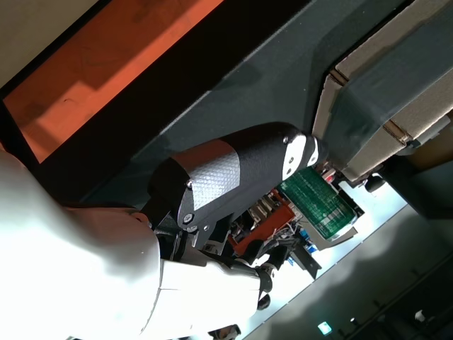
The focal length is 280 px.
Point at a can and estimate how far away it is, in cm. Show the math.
Pixel: (323, 205)
Endpoints: (304, 215), (332, 188)
Size in pixels = sqrt((332 - 304)^2 + (215 - 188)^2) = 39 px
Physical size ≈ 5.1 cm
Distance from the camera = focal length * physical size / size in pixels = 280 * 5.1 / 39 = 36.6 cm
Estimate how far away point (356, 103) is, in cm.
24.1
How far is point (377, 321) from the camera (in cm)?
433.3
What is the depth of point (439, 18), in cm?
23.4
